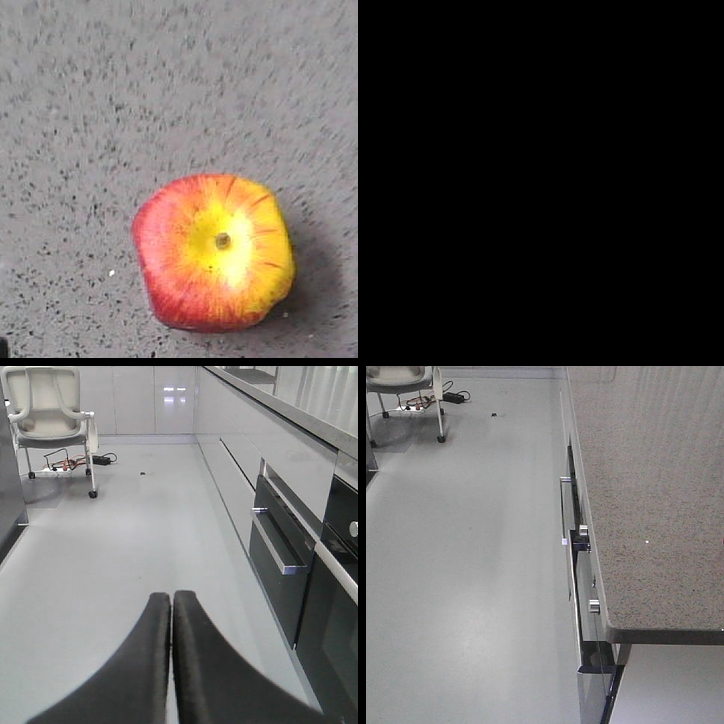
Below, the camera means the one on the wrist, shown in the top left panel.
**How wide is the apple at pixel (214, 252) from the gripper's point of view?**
About 5.8 cm, judging by the image.

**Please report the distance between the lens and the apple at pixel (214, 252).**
Estimated at 25.6 cm.

